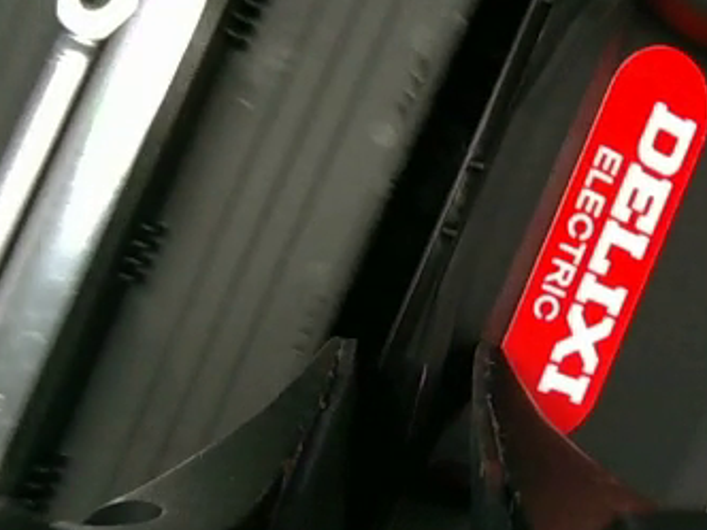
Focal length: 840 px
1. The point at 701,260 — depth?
0.152 meters
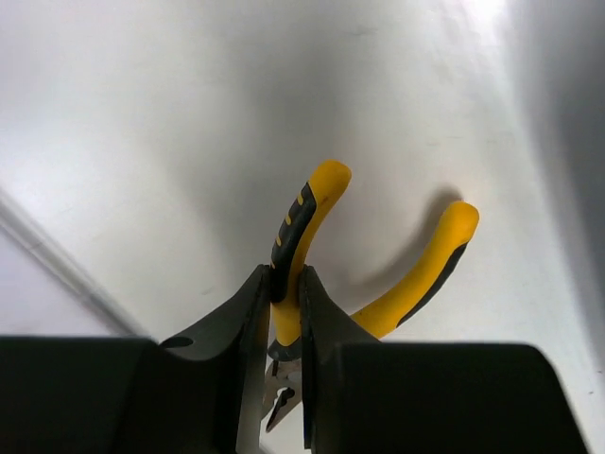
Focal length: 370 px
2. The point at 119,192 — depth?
0.172 meters
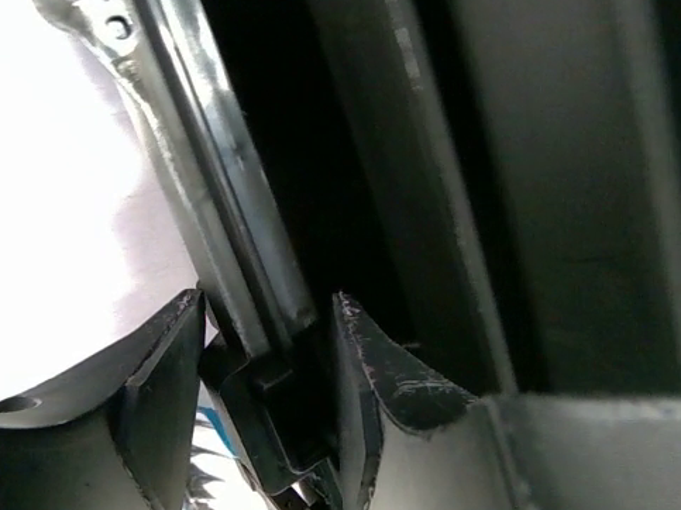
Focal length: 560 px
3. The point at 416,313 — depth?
0.147 meters
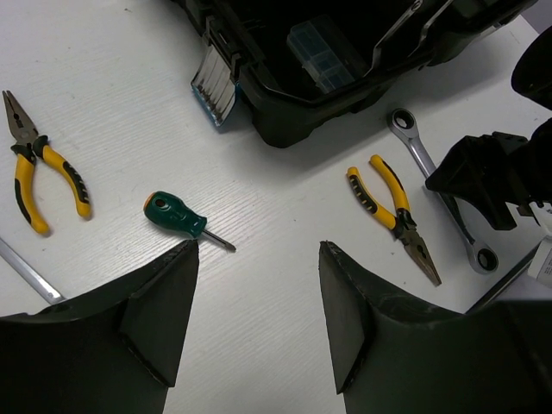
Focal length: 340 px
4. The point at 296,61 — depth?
0.435 meters
